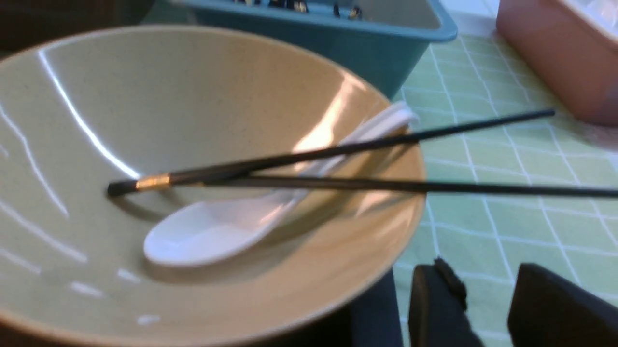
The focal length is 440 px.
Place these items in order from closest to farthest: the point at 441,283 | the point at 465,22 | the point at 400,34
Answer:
the point at 441,283 < the point at 400,34 < the point at 465,22

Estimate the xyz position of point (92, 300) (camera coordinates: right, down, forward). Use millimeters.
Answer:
(-103, 55, 202)

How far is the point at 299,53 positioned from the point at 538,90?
31.4 centimetres

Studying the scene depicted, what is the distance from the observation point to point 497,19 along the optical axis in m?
0.580

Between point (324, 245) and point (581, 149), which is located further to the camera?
point (581, 149)

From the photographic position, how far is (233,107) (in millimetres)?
293

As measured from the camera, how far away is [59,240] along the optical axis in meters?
0.224

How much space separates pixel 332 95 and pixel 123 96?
0.132 metres

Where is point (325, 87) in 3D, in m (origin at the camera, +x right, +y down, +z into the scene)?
(0.005, -0.059, 0.273)

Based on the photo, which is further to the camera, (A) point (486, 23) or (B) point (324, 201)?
(A) point (486, 23)

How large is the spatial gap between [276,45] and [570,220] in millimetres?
246

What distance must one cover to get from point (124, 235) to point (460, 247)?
0.210m

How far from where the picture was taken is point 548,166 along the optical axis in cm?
37.0

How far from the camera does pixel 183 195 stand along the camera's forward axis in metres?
0.281

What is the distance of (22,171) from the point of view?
226mm

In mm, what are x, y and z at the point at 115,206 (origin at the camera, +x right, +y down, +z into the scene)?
(-120, 15, 261)

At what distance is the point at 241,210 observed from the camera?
256mm

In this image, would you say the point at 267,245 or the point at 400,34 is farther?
the point at 400,34

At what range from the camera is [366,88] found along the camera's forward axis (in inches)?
10.43

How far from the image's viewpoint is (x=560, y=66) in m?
0.458

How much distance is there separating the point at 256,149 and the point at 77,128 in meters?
0.106

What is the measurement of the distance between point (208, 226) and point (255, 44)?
0.123m

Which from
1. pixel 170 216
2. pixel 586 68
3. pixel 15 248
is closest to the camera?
pixel 15 248
